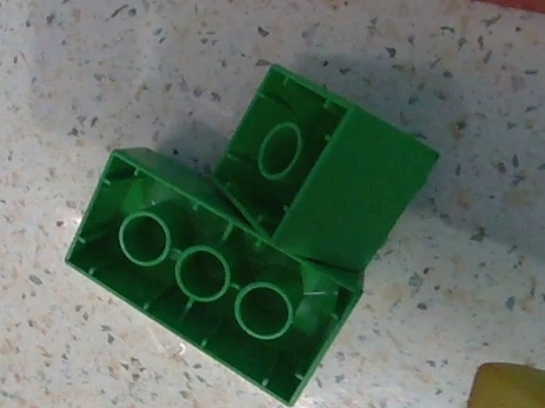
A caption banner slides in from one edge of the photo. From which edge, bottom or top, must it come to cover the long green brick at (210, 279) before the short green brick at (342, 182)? Bottom
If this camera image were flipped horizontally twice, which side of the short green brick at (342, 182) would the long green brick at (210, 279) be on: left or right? Left
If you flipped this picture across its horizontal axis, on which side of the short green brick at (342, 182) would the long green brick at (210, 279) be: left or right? Left
